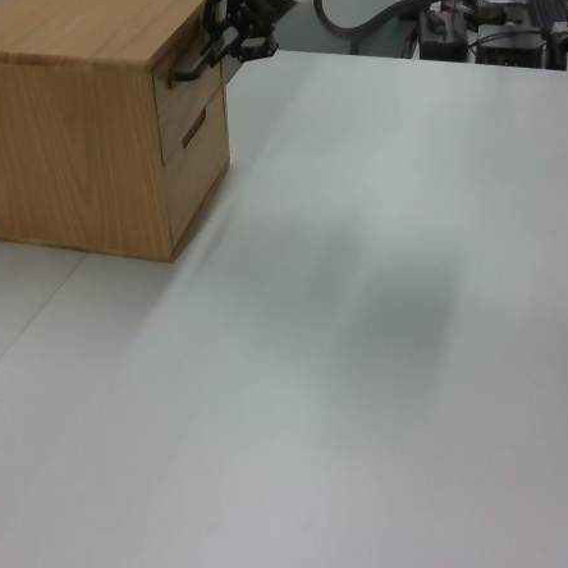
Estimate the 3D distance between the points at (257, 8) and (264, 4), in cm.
1.1
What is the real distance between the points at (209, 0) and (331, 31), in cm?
23.9
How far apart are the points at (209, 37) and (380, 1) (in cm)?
33.1
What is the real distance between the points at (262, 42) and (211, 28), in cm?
8.0
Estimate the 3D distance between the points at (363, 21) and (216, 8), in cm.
29.2
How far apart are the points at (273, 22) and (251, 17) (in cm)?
3.8
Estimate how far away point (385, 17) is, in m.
0.93
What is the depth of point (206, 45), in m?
1.18
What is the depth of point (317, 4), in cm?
95.8
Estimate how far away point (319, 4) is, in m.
0.95
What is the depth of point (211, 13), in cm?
114.4
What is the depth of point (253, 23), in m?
1.13
